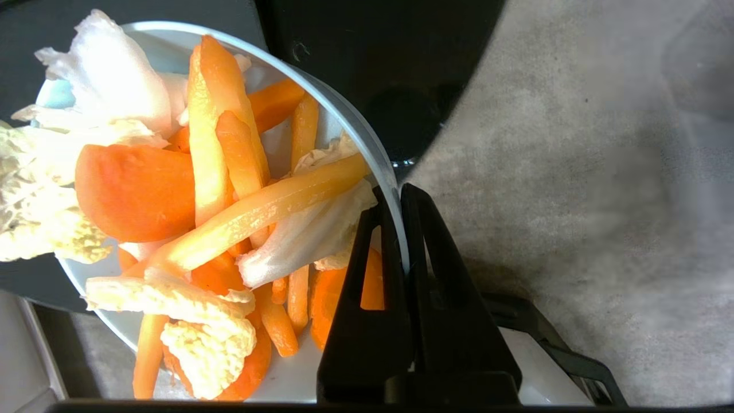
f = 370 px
Question: How far apart are point (x=49, y=369) and point (x=30, y=65) in real space, point to point?
Answer: 94.5 cm

Question: How much distance separates the camera from point (x=499, y=231)?
Answer: 76.5 cm

Question: Need depth of point (x=445, y=84) from the camera.
Answer: 29.7 cm

Question: Which object lies further away from the lens, point (x=257, y=193) or point (x=49, y=369)?
Answer: point (x=49, y=369)

